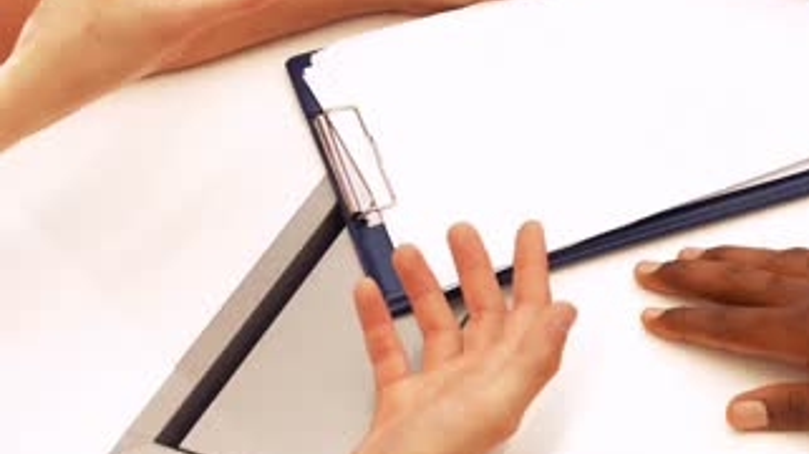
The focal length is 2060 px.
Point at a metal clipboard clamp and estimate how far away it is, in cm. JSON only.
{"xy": [354, 165], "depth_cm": 104.2}
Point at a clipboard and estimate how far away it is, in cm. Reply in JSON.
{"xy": [616, 238], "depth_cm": 100.7}
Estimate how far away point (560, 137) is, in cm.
104.4
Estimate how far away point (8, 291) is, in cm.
101.7
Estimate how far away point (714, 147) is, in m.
1.030
